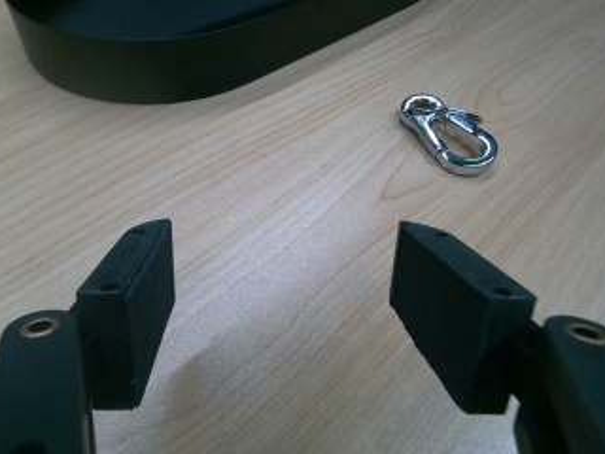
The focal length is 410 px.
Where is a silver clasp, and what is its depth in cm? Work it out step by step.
Location: (447, 133)
Edge pixels: (427, 151), (467, 111)
Span in the image = √((467 − 427)² + (151 − 111)²) = 57 px
Real span ≈ 2.5 cm
Distance = focal length × real span / span in the image = 410 × 2.5 / 57 = 18.0 cm
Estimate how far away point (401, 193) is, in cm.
16.1
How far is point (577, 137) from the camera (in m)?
0.184
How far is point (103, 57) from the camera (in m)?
0.177
